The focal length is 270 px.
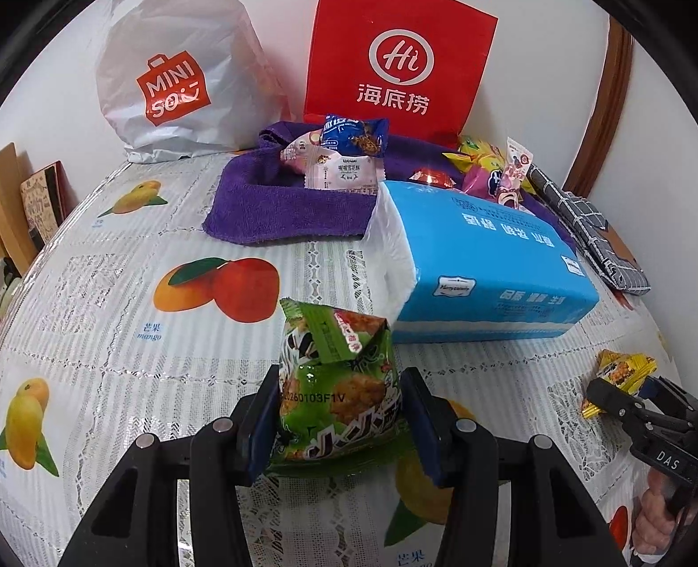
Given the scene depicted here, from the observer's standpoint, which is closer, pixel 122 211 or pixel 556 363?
pixel 556 363

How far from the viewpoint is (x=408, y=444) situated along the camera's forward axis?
3.79 inches

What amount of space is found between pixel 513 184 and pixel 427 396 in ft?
0.85

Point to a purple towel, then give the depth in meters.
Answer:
(277, 203), 0.172 meters

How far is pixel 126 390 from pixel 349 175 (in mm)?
221

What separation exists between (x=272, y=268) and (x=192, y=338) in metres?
0.07

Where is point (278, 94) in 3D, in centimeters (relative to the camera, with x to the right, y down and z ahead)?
(-9.5, -26.6, 30.6)

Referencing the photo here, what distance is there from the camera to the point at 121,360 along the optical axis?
0.11 metres

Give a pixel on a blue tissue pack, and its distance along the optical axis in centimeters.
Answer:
(481, 261), 11.8 centimeters

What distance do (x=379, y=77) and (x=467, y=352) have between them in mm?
337

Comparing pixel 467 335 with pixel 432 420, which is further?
pixel 467 335

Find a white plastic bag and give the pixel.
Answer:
(170,83)

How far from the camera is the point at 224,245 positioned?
0.594 feet

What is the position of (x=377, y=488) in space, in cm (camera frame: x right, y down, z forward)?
(1.3, 8.5, 9.1)

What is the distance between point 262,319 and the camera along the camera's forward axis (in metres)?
0.14

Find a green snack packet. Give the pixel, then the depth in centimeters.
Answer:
(334, 408), 8.1 centimeters

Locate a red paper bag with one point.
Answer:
(396, 66)

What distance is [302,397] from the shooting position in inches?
3.14

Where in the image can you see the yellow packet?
(625,371)

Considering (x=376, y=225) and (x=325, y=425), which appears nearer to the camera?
(x=325, y=425)

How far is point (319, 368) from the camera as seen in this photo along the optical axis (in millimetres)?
82

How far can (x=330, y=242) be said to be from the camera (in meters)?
0.20

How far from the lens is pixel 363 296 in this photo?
0.553 ft
